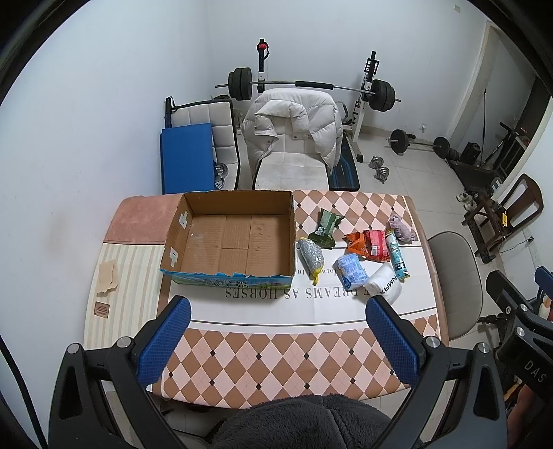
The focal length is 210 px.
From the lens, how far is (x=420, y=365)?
59mm

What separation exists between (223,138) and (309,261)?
92.1 centimetres

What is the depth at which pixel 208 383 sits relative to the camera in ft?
1.345

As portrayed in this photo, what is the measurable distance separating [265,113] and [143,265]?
97.7cm

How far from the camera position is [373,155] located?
1.993 meters

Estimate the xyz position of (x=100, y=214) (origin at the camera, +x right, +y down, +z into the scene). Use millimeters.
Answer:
(-665, -73, 575)

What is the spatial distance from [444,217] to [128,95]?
98.57 inches

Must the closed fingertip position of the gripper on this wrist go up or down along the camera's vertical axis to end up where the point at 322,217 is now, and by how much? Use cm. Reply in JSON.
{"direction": "up", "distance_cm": 8.4}

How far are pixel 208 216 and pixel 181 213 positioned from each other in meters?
0.100

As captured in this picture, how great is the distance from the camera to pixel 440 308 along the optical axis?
0.499 metres

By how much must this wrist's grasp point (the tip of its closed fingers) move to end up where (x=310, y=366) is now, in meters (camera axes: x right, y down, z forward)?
(0.078, 0.290, 0.313)

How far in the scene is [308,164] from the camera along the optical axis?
4.087 feet

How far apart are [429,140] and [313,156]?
2207 millimetres

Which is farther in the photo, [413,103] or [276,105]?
[413,103]

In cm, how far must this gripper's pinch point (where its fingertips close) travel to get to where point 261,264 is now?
45.4

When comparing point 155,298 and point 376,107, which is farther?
point 376,107

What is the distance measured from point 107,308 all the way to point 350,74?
2.525 meters

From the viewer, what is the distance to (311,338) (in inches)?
19.00

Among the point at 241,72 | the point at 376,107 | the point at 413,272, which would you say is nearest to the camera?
the point at 413,272

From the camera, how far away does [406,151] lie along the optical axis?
83.12 inches

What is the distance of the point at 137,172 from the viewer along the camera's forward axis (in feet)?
2.621

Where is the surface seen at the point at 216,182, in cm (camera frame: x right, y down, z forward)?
(-35.5, -29.2, 114.8)

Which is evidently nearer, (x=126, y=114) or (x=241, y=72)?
(x=126, y=114)

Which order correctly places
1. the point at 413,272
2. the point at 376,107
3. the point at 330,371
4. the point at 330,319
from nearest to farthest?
the point at 330,371
the point at 330,319
the point at 413,272
the point at 376,107

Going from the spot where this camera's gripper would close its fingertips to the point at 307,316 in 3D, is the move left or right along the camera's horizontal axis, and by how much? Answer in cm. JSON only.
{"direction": "right", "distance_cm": 7.2}

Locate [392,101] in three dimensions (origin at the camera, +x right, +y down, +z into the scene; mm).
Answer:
(1018, -1190, 1420)

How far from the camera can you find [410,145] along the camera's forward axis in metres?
2.180
